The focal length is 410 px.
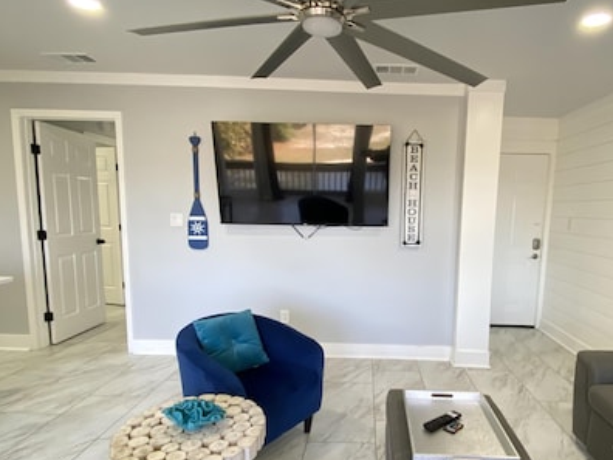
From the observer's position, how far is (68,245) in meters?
4.62

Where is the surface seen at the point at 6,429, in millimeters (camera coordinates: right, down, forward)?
(-1819, 1261, 2757)

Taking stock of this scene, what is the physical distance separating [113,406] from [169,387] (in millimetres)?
394

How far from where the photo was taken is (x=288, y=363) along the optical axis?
2.51 m

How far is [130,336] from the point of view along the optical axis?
4089mm

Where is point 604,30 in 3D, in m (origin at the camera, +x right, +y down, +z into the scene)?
(1.80, -1.19, 2.34)

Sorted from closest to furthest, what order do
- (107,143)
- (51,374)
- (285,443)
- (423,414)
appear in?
(423,414) < (285,443) < (51,374) < (107,143)

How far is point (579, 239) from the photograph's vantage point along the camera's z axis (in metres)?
3.74

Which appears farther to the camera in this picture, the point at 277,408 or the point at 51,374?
the point at 51,374

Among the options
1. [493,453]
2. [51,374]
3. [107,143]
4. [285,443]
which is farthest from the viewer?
[107,143]

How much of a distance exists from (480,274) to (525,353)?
1093 mm

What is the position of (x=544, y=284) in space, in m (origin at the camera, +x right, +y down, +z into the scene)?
(2.81, 0.64, 4.41)

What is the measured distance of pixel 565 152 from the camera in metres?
4.18

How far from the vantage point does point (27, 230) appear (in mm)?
4226

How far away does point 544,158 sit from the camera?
444 centimetres

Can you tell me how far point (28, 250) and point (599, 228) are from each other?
207 inches

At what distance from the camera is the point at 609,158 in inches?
133

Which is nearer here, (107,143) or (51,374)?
(51,374)

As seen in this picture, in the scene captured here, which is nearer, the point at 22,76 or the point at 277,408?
the point at 277,408

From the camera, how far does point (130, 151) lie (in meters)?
4.02

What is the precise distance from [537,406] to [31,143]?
4.87m

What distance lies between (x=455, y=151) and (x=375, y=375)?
2.12 metres

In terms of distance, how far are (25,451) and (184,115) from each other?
8.98 ft
